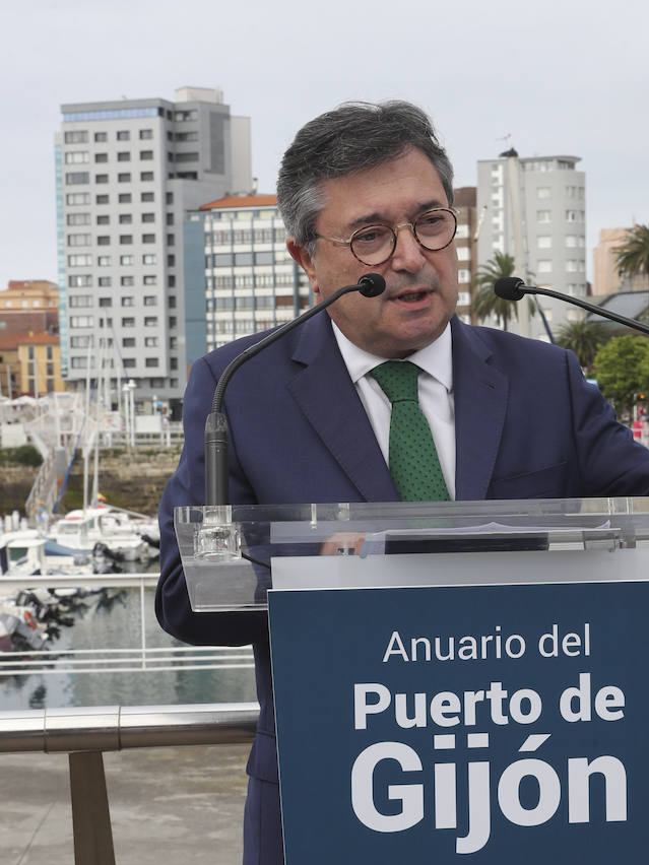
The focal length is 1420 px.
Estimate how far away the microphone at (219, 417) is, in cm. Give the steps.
Opposite edges: (375, 273), (205, 504)
Physical size across the line of sight ≈ 27.3 cm
Size in the image = √((375 - 205)² + (504 - 273)²) = 287 px
Distance = focal length · physical size / size in the image = 1420 · 27.3 / 287 = 135.1 cm
